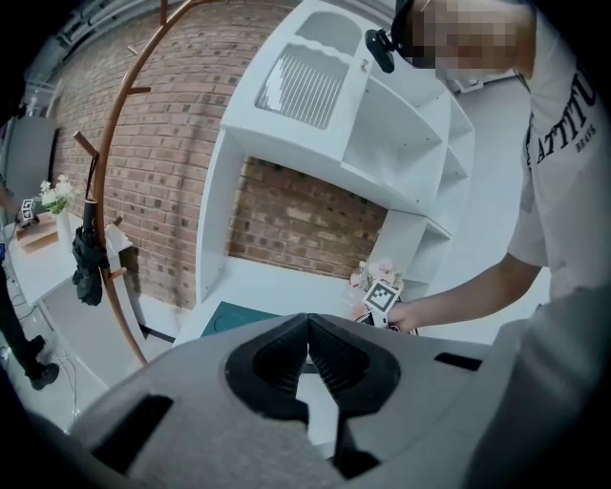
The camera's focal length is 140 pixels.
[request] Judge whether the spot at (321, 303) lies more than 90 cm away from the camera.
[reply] no
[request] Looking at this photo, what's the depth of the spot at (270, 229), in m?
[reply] 0.661 m
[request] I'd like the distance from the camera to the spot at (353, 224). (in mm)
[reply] 739 mm
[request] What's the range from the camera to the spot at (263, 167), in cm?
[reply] 56.5 cm
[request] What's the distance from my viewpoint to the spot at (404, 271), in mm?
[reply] 505 mm
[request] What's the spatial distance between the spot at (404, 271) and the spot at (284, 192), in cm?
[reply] 60.7 cm
